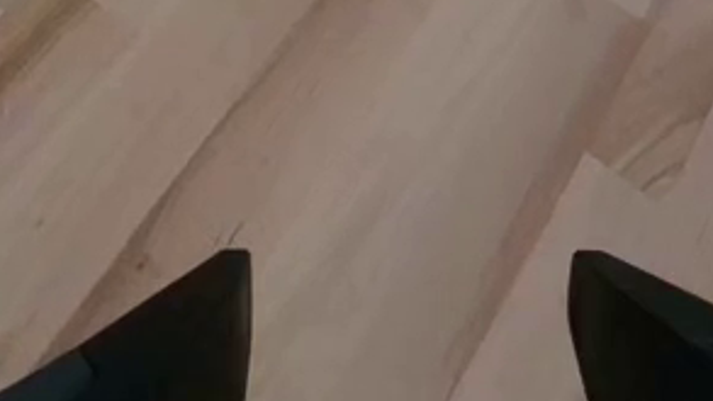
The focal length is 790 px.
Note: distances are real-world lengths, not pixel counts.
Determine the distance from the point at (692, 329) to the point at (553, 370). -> about 26.6 cm
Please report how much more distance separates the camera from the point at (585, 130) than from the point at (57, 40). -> about 5.8 cm
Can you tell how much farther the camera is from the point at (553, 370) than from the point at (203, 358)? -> about 25.5 cm
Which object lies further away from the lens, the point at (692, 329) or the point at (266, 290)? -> the point at (266, 290)
